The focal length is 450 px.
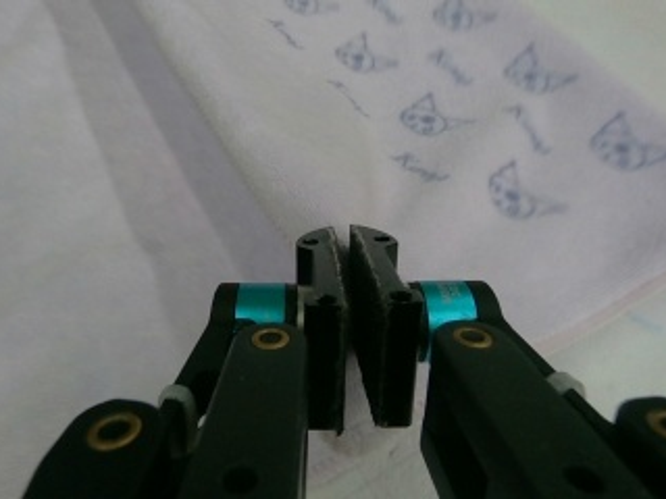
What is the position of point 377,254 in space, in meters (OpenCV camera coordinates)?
(0.009, 0.001, 0.099)

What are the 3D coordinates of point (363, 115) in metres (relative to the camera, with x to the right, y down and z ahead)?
(0.013, -0.060, 0.205)

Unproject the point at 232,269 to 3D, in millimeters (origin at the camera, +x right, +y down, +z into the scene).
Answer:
(-38, 7, 169)

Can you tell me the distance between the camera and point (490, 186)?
0.619 ft

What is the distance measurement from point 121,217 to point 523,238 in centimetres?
15.9

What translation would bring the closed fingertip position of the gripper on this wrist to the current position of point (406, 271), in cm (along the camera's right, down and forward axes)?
(2.8, 0.2, 5.6)

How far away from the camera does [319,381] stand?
0.083 m

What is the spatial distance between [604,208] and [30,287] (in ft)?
0.738

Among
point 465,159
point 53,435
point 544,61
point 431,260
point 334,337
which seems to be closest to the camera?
point 334,337

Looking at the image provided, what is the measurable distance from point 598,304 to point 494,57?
0.126m

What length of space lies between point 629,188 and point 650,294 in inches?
1.80

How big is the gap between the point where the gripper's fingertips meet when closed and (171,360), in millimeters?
74

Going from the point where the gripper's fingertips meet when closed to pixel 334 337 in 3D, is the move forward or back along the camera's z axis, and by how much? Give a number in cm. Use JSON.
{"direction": "back", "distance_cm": 3.0}

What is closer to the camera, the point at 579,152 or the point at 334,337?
the point at 334,337

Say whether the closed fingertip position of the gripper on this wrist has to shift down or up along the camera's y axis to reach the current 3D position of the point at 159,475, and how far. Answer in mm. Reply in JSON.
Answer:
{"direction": "down", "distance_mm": 20}

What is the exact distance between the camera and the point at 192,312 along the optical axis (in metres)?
0.160

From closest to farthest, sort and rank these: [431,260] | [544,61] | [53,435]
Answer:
1. [53,435]
2. [431,260]
3. [544,61]

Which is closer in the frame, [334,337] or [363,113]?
[334,337]

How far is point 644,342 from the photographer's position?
16.1 cm

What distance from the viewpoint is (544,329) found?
0.530 ft

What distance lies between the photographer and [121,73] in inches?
8.70

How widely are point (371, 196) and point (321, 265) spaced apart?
0.091 metres

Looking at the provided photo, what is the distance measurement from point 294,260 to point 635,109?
0.166 m

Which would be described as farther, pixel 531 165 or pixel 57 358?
pixel 531 165

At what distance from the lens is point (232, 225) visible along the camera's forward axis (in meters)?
0.178

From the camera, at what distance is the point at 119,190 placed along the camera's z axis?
0.608 ft

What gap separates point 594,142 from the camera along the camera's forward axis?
0.661ft
